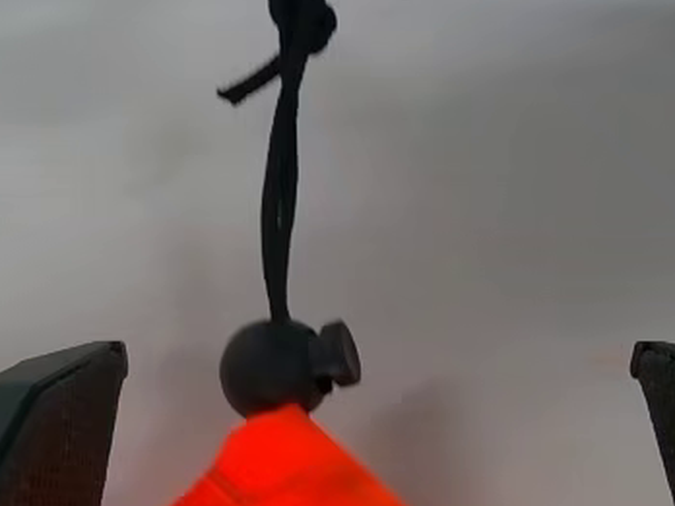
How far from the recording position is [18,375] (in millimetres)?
81

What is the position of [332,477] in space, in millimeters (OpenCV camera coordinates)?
(-1, 32, 108)

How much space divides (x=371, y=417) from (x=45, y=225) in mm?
74

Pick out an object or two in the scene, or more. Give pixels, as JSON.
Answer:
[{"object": "black cord stopper", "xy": [288, 363]}]

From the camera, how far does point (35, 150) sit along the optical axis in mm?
159

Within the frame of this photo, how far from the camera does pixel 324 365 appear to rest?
10.8 cm

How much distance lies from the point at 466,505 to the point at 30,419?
0.08 meters

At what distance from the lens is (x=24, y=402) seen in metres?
0.07

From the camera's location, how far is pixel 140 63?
0.575 ft

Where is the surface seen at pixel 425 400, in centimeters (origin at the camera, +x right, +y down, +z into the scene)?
(1.5, 2.6, 13.4)

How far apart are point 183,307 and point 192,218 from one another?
21mm

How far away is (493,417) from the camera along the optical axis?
13.2cm

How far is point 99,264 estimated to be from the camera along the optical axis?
145 millimetres

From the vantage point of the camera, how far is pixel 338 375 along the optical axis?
10.8 cm
